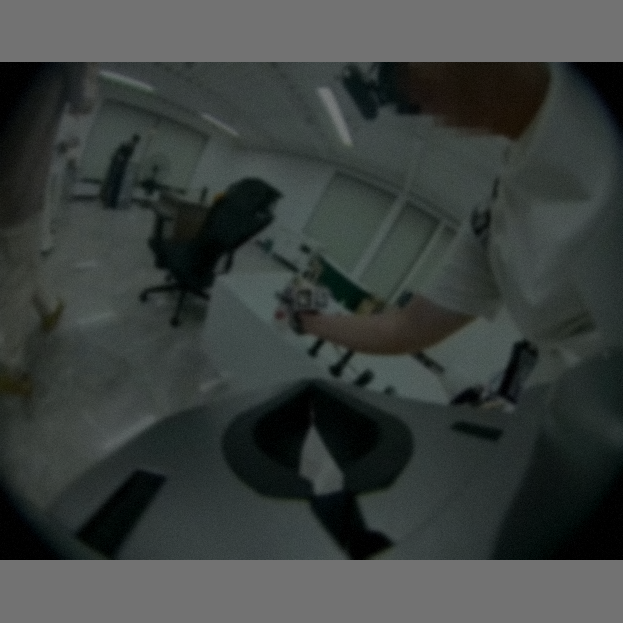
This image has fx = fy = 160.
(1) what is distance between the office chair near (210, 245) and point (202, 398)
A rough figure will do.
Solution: 0.85 meters
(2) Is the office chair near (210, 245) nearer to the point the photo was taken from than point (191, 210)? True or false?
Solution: true
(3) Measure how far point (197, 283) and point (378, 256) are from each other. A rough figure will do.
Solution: 3.26 meters
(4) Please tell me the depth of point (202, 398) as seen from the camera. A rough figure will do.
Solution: 0.69 meters
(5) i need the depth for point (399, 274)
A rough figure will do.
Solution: 3.02 meters
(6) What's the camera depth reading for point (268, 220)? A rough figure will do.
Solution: 0.90 meters
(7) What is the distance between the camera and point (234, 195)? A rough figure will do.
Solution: 0.60 meters
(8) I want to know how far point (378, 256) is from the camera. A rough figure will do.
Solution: 3.10 meters
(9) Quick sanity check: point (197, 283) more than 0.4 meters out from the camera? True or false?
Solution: true
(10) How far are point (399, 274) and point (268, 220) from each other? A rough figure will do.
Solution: 3.02 meters
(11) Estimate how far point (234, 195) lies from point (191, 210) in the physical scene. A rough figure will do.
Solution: 1.00 meters
